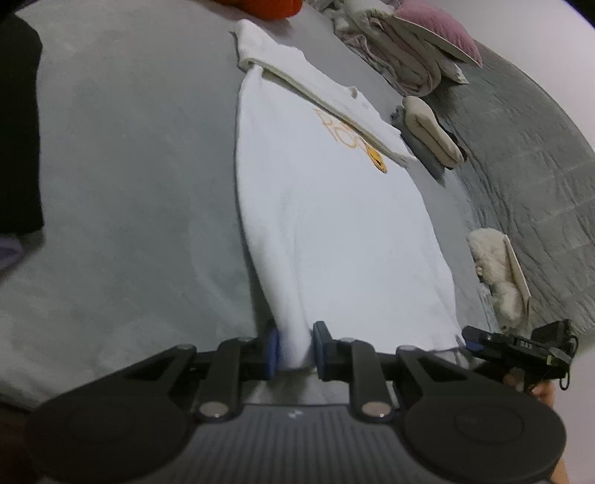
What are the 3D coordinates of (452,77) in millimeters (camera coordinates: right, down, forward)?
(739, -865, 946)

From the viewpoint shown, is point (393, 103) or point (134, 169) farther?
point (393, 103)

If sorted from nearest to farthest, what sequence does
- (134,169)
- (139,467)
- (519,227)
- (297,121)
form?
(139,467), (134,169), (297,121), (519,227)

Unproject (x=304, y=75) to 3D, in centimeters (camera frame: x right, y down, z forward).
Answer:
(1.0, -24.6, 31.1)

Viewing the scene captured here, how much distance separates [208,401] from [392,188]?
0.351m

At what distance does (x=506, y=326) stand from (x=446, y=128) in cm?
87.4

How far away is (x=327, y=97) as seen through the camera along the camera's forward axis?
12.77 inches

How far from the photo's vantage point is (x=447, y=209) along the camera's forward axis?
586 mm

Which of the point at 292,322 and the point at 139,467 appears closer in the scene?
the point at 139,467

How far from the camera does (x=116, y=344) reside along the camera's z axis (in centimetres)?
9.8

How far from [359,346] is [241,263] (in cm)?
8.6

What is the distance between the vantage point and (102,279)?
10.3cm

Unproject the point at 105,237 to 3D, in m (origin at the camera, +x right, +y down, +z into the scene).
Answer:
(-0.091, -0.011, 0.110)

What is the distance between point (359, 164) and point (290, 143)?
111 millimetres

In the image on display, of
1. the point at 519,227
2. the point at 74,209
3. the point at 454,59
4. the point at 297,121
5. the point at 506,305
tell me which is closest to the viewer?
the point at 74,209

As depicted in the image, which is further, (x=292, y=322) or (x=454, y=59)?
(x=454, y=59)

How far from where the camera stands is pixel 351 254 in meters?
0.224

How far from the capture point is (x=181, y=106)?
17.0 cm

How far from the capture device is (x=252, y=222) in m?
0.168

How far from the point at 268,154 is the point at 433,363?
183 mm

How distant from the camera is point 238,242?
0.163 metres

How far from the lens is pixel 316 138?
0.269 meters

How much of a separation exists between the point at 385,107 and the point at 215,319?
694 mm
